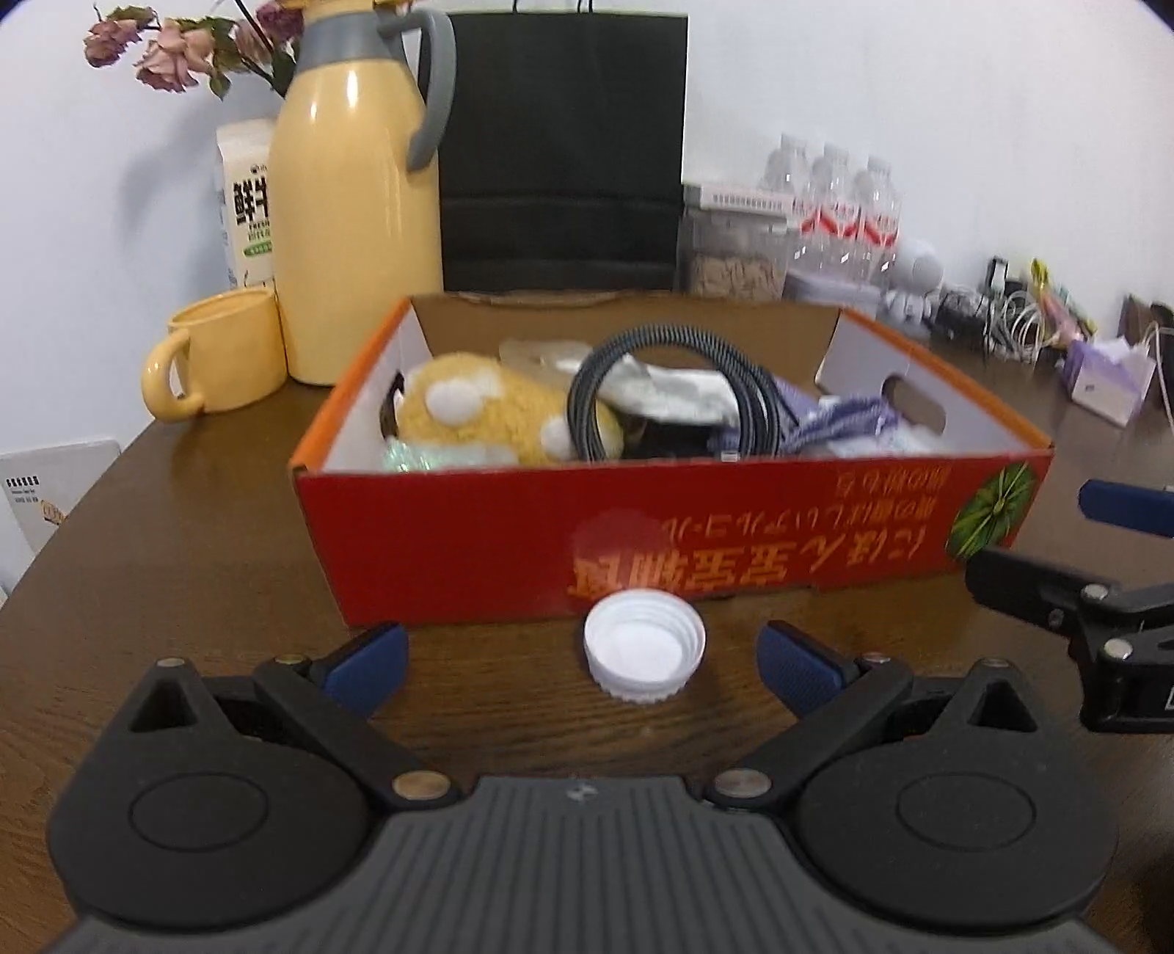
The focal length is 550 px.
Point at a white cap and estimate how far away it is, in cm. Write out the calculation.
Position in the image: (644, 655)
Endpoints: (582, 646), (705, 646)
Apparent size = 705 - 582 = 123 px
Real size ≈ 4.1 cm
Depth = focal length * real size / apparent size = 550 * 4.1 / 123 = 18.3 cm
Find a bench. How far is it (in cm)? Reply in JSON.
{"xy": [184, 558], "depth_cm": 21.8}
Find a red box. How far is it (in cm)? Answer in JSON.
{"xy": [456, 544], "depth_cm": 17.3}
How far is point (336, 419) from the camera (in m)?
0.19
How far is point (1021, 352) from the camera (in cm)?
60.0
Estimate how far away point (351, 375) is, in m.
0.21
